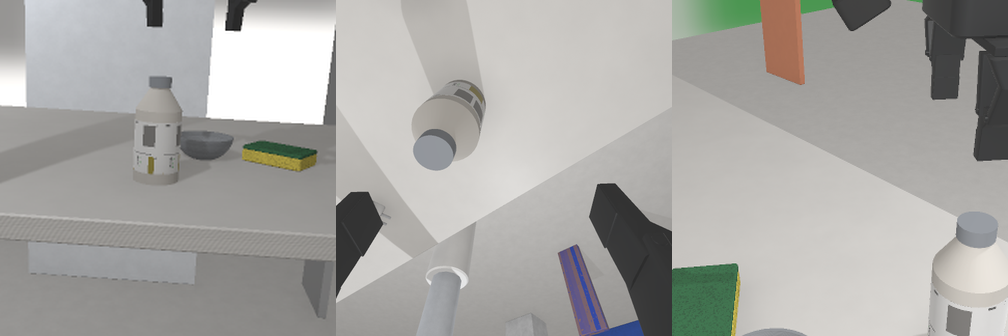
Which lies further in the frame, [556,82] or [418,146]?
[556,82]

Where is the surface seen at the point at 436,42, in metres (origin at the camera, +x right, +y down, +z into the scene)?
(-0.078, -0.143, 0.243)

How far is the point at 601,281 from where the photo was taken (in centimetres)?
199.3

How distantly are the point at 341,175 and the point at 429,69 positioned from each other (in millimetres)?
225

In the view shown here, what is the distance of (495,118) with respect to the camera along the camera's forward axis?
0.950 ft

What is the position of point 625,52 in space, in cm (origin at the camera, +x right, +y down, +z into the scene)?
(14.3, -13.6, 25.0)

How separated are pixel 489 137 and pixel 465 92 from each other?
93 mm

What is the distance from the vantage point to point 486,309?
224.0 cm

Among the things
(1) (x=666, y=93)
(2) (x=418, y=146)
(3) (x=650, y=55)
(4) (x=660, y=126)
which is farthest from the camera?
(4) (x=660, y=126)

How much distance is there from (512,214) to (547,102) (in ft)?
4.36

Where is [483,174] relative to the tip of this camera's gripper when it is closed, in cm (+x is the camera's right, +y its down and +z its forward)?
(-2.2, -0.9, 22.9)

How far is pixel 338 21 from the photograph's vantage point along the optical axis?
23.1 cm

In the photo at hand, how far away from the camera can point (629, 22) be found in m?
0.23

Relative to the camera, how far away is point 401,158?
1.051 feet

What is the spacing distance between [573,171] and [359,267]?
118.8 cm

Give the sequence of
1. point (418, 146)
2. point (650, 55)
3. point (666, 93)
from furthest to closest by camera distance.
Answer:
point (666, 93)
point (650, 55)
point (418, 146)

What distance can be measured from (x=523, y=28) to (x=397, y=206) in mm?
330

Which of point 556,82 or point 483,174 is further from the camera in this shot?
point 483,174

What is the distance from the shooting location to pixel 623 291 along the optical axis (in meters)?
2.09

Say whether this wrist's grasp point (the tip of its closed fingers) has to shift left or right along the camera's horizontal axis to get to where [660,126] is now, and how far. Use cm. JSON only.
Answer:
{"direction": "right", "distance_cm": 89.6}

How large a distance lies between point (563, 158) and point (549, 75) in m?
0.12

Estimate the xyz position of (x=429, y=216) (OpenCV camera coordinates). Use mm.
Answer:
(-133, 87, 382)

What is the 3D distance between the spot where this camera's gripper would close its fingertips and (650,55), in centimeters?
27.8

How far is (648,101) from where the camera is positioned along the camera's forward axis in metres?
0.28

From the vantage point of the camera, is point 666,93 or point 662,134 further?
point 662,134

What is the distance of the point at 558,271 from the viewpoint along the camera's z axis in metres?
1.90
